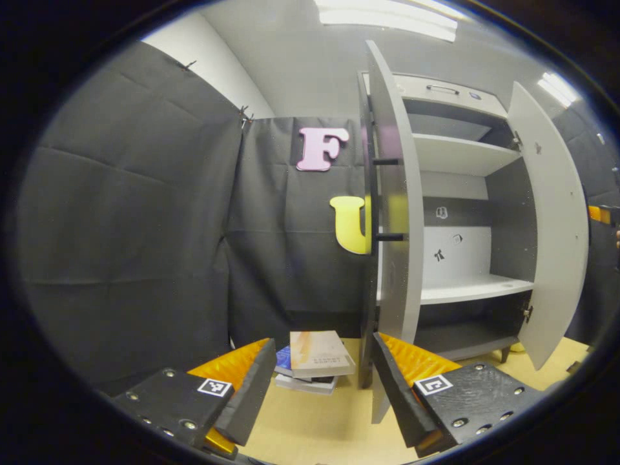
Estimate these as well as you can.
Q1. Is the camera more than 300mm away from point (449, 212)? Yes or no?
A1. yes

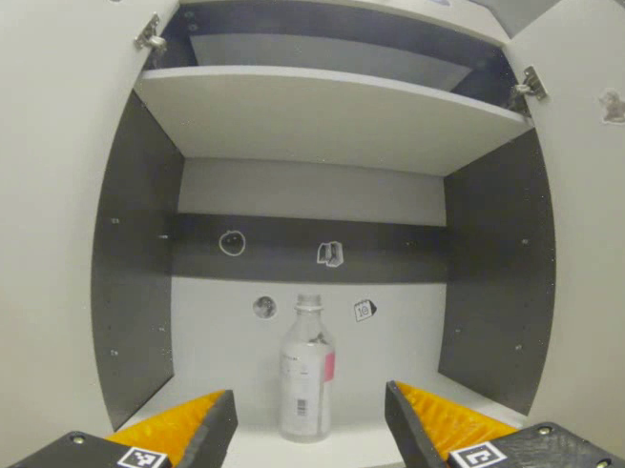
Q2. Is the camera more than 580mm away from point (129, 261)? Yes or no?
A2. no

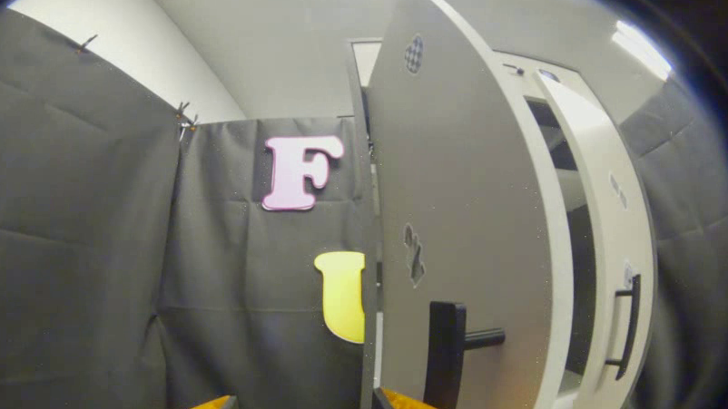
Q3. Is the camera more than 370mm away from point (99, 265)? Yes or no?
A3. yes

